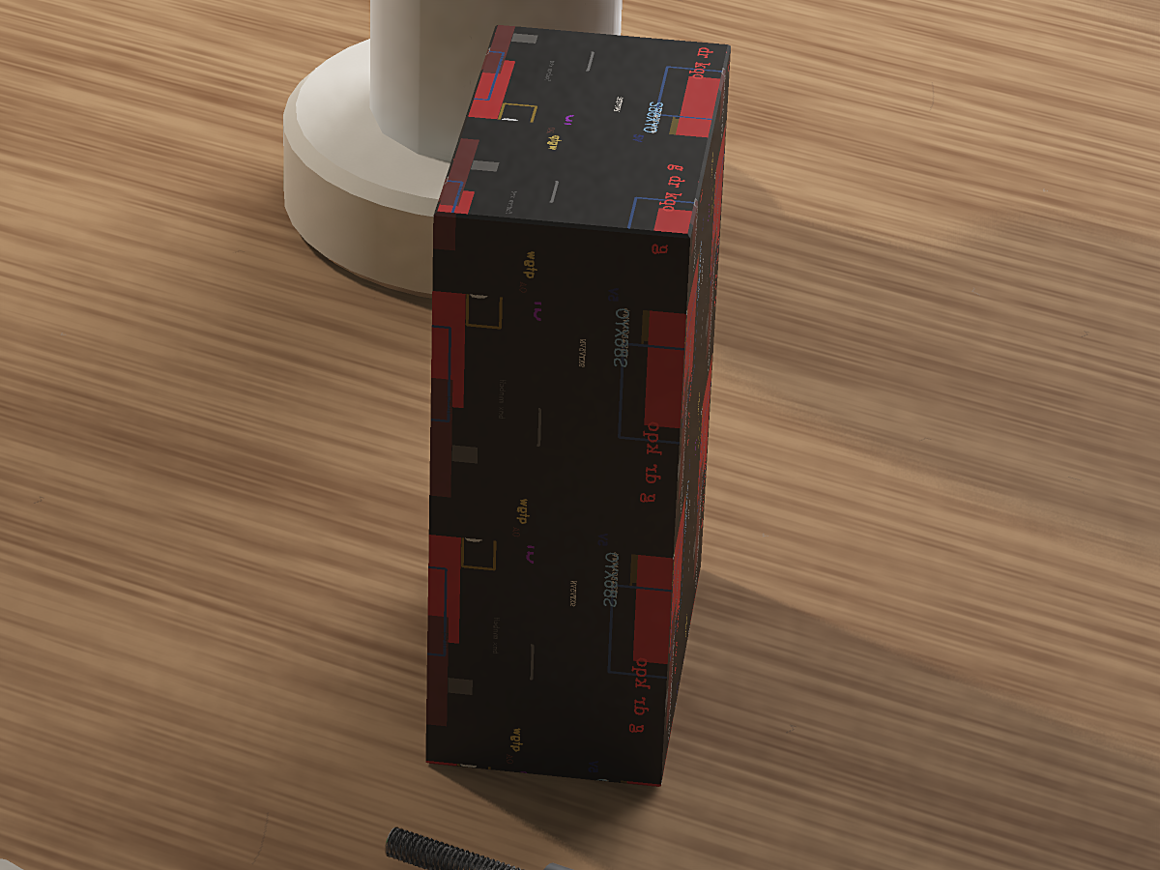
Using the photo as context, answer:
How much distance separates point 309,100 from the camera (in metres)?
1.26

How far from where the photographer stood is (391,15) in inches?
47.93

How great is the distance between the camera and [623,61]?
1.01m

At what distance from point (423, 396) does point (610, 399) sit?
8.83 inches

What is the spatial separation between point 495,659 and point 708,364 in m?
0.10

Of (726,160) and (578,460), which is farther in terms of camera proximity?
(726,160)

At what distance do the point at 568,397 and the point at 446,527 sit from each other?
5.0 cm

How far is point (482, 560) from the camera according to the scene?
3.245 ft

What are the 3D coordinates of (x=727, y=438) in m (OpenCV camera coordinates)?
(0.043, 0.001, 1.163)

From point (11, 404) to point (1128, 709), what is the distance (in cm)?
34.1

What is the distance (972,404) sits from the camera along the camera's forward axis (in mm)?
1184

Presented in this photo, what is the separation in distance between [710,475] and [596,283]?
0.21m

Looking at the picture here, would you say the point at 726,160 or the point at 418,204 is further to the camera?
the point at 726,160

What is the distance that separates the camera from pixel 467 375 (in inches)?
37.84

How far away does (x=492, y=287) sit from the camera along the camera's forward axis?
0.95m

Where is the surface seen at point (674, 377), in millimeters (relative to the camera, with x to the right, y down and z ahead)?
(23, -14, 954)

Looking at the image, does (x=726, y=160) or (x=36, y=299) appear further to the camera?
(x=726, y=160)

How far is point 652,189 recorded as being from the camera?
952 millimetres

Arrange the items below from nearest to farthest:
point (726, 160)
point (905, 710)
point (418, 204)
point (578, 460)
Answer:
1. point (578, 460)
2. point (905, 710)
3. point (418, 204)
4. point (726, 160)

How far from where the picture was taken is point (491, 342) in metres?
0.96

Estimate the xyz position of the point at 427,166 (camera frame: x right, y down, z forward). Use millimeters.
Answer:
(-47, -82, 1225)

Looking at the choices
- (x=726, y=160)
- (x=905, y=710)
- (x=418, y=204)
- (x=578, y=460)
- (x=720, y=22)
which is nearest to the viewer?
(x=578, y=460)

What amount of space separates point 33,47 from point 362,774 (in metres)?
0.43
